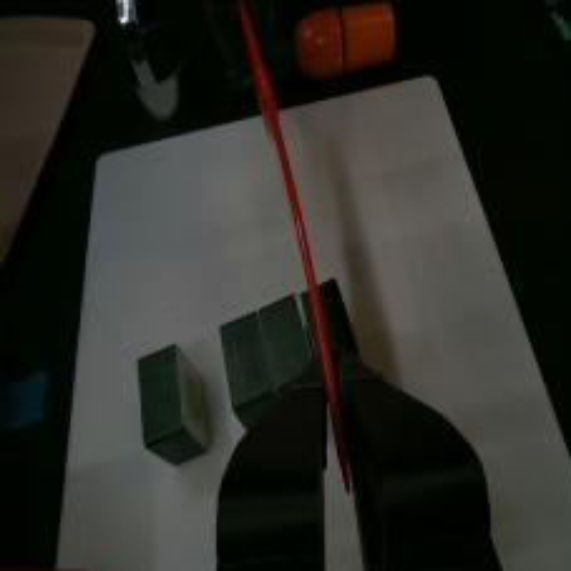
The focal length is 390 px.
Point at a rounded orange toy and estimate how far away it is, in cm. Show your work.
Position in the image: (350, 31)
Edge pixels: (294, 47), (394, 34)
Span in pixels = √((394 − 294)² + (47 − 34)²) = 101 px
Real span ≈ 6.4 cm
Depth = focal length × real span ÷ span in pixels = 390 × 6.4 ÷ 101 = 24.7 cm
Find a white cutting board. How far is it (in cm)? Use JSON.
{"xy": [466, 282], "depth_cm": 20.6}
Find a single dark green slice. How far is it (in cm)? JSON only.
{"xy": [172, 401], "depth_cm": 16.7}
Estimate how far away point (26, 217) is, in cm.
24.6
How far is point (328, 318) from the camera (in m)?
0.17
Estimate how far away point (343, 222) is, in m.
0.23
